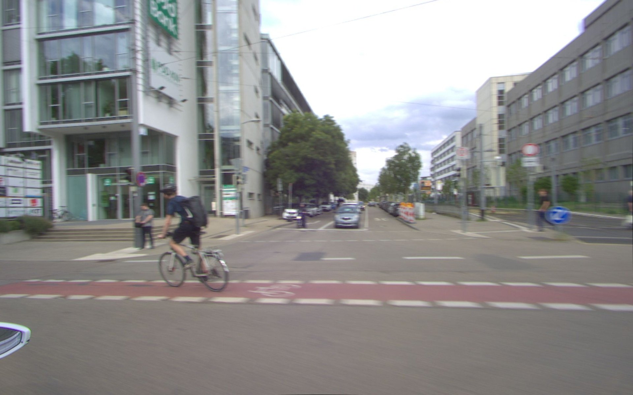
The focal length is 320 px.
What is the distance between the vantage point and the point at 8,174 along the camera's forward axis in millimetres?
16281

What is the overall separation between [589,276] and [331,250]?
671 centimetres

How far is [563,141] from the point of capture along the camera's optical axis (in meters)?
46.3

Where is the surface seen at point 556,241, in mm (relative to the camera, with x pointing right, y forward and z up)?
(8072, 10921, -1238)

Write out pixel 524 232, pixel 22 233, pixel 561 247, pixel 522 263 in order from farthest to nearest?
pixel 22 233, pixel 524 232, pixel 561 247, pixel 522 263

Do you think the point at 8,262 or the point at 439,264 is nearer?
the point at 439,264

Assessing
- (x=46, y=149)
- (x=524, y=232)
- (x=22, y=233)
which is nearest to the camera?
(x=524, y=232)

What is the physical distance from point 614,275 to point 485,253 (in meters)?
3.10

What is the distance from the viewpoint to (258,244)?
44.5 feet

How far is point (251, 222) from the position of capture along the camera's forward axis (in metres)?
23.3

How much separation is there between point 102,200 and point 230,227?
13148 mm

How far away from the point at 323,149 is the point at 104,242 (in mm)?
19212

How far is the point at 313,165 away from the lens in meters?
32.7

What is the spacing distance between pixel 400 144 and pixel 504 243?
76.9 feet

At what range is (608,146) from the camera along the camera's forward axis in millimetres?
37799

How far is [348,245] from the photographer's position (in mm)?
12387

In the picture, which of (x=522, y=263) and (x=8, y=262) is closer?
(x=522, y=263)

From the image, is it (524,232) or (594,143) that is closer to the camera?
(524,232)

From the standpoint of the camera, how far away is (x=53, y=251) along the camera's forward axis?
41.3 ft

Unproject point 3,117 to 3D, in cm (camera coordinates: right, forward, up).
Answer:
(-2567, 2654, 680)

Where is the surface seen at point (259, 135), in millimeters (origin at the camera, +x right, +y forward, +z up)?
(-5694, 32248, 6485)

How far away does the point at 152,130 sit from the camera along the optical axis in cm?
2520

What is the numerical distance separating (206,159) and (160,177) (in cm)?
512
